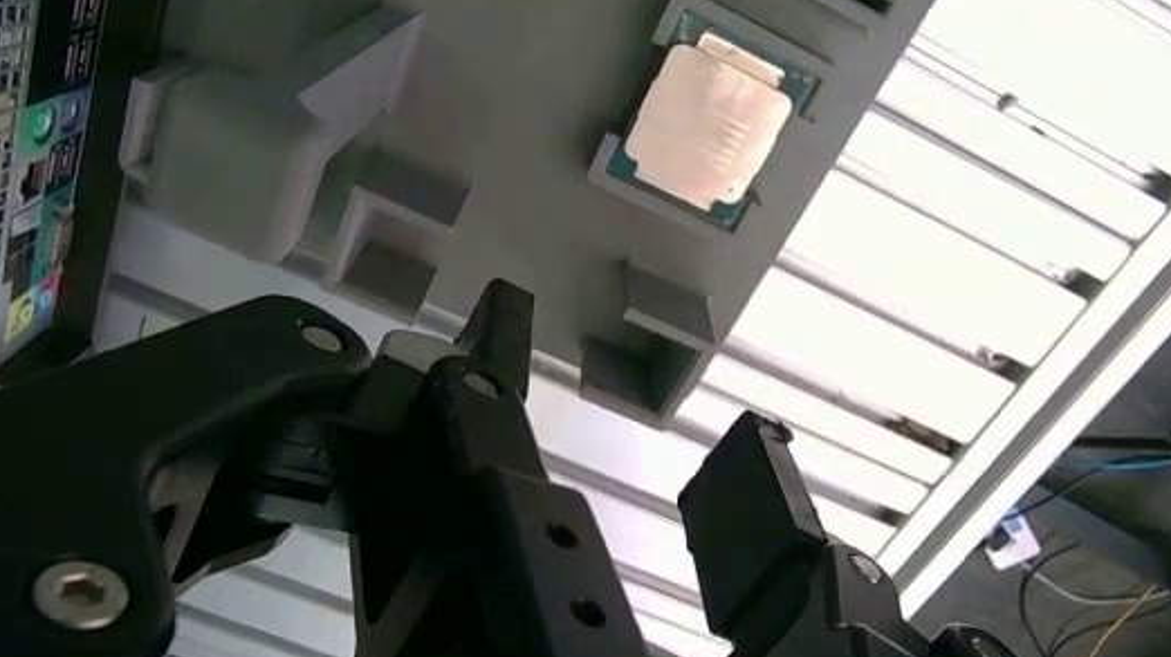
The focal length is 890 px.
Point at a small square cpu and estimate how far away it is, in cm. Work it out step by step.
Position in the image: (732, 81)
Edges: (659, 214), (754, 26)
Size in the image = √((754 − 659)² + (214 − 26)²) = 211 px
Actual size ≈ 6.4 cm
Depth = focal length × actual size / size in the image = 890 × 6.4 / 211 = 27.0 cm
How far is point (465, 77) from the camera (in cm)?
28.9
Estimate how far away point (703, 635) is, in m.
0.43
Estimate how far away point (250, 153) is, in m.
0.17
